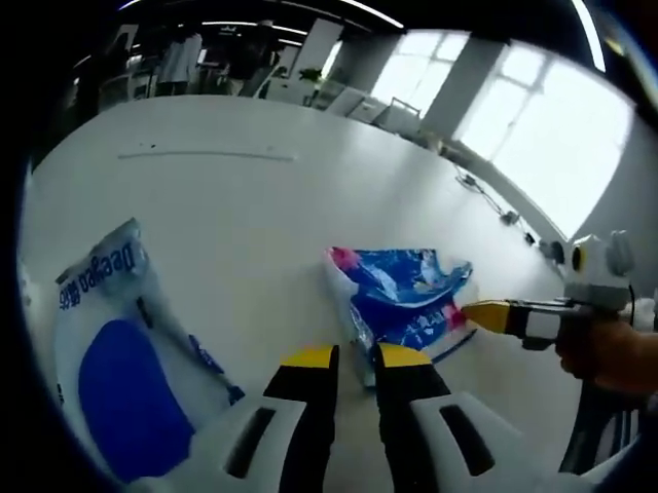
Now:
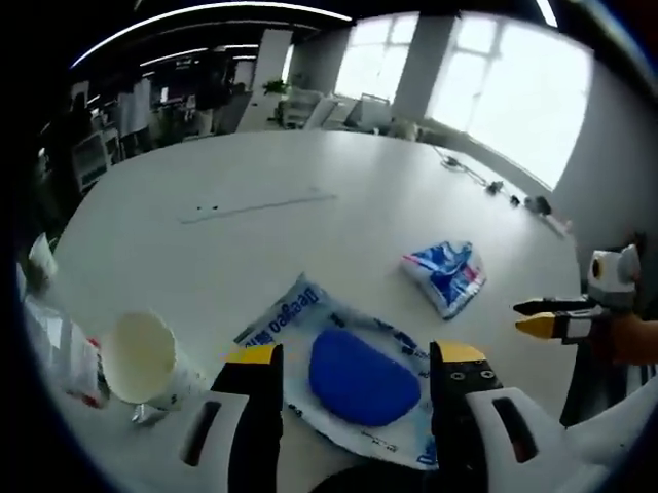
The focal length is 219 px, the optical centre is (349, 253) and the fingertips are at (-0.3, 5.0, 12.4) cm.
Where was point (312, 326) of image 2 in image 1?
[113, 304]
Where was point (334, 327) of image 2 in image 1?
[139, 320]
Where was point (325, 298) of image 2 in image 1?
[144, 269]
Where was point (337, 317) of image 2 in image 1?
[144, 307]
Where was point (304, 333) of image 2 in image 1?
[100, 310]
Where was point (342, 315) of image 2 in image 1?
[153, 306]
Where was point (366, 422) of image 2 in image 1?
out of view
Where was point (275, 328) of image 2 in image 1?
[83, 285]
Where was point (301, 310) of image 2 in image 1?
[111, 274]
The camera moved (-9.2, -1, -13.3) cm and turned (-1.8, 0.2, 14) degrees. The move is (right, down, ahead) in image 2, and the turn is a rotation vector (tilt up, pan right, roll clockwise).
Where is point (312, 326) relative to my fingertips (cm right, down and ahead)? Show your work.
Match in image 1: (113, 304)
Lens distortion: too large to triangulate
Depth by eye ≈ 20.2 cm
Right of the camera ≈ -3.6 cm
Down from the camera ≈ 7.1 cm
Offset = (right, down, depth) - fingertips = (-3.6, 7.1, 20.2) - (-0.3, 5.0, 12.4) = (-3.3, 2.1, 7.8) cm
Between the fingers? no
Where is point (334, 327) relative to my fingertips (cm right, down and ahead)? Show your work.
Match in image 1: (139, 320)
Lens distortion: too large to triangulate
Depth by eye ≈ 20.7 cm
Right of the camera ≈ -1.5 cm
Down from the camera ≈ 7.3 cm
Offset = (right, down, depth) - fingertips = (-1.5, 7.3, 20.7) - (-0.3, 5.0, 12.4) = (-1.2, 2.3, 8.3) cm
Between the fingers? no
